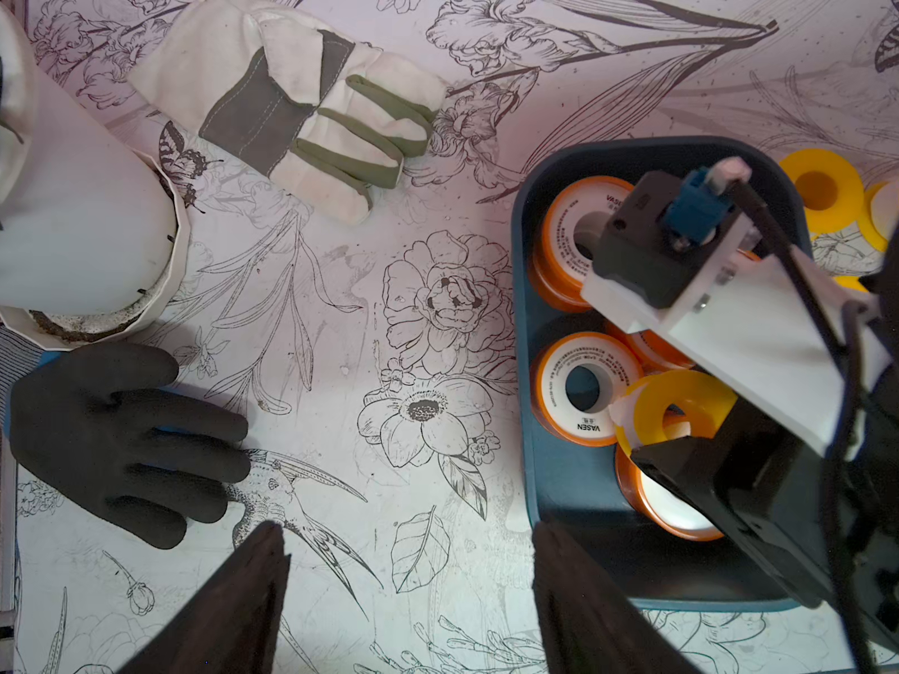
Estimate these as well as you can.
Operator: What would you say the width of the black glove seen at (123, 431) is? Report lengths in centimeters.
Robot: Roughly 11.7 cm.
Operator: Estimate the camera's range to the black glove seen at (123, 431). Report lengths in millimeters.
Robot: Roughly 270 mm.
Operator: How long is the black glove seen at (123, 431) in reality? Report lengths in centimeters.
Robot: Roughly 17.6 cm.
